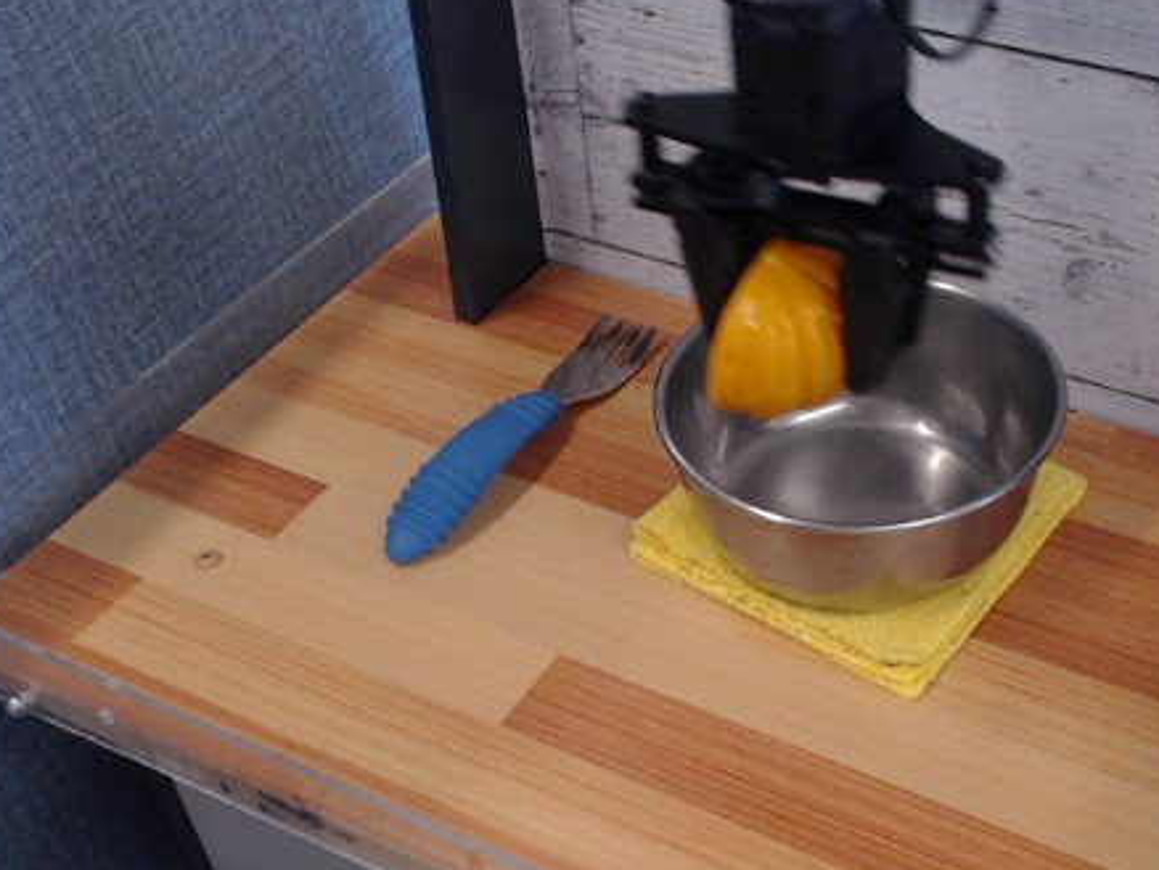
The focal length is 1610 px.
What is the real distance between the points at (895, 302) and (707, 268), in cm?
5.4
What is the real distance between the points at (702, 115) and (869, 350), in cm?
7.3
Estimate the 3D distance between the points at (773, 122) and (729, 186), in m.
0.035
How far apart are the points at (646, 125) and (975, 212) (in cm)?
8.9
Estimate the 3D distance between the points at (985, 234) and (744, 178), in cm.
6.8
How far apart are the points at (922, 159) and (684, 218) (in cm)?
6.6
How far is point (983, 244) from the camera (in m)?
0.394
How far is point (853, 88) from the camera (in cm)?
38.4
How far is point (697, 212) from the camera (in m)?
0.414
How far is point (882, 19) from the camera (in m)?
0.388
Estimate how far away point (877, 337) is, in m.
0.414
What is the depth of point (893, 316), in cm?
40.8
